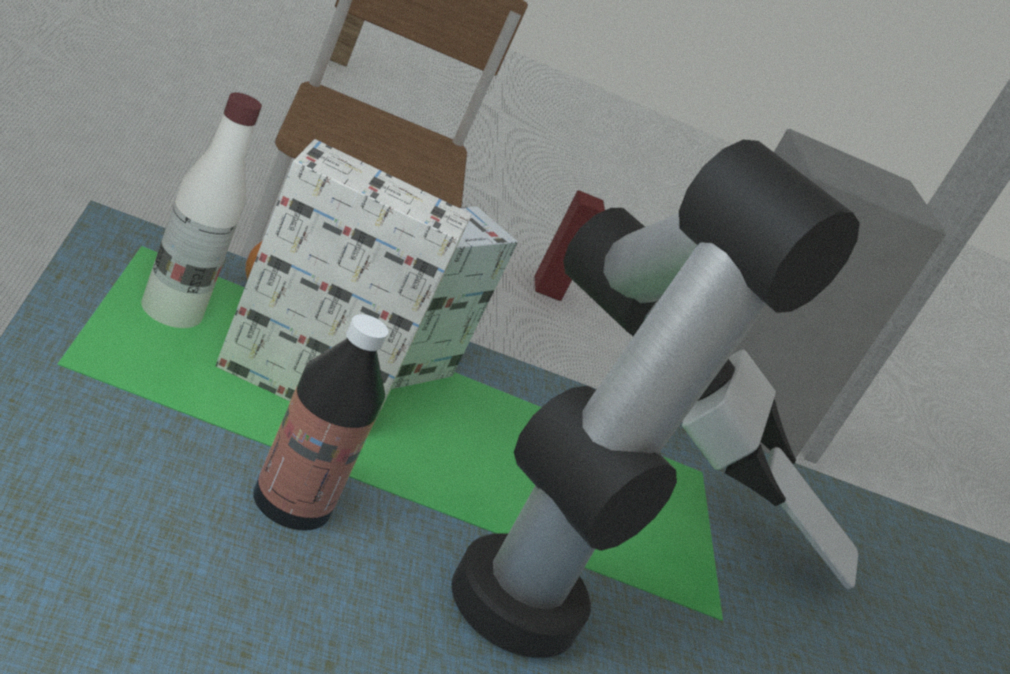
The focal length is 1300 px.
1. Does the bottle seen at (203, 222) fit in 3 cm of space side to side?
No.
